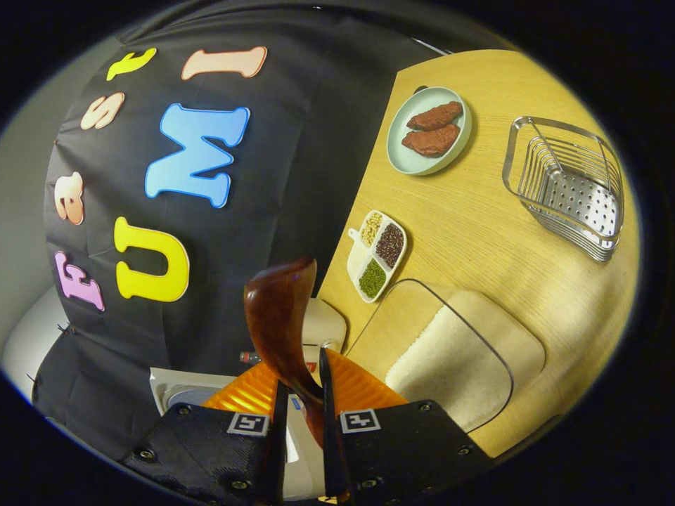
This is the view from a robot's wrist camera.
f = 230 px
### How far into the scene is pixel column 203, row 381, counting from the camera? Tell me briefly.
Around 28.6 centimetres.

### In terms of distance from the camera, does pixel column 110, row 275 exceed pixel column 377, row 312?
yes

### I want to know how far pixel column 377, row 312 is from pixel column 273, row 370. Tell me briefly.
About 31.9 centimetres.

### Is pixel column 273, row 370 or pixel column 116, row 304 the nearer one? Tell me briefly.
Should be pixel column 273, row 370.

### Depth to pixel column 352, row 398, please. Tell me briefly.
I'd say 8.3 centimetres.

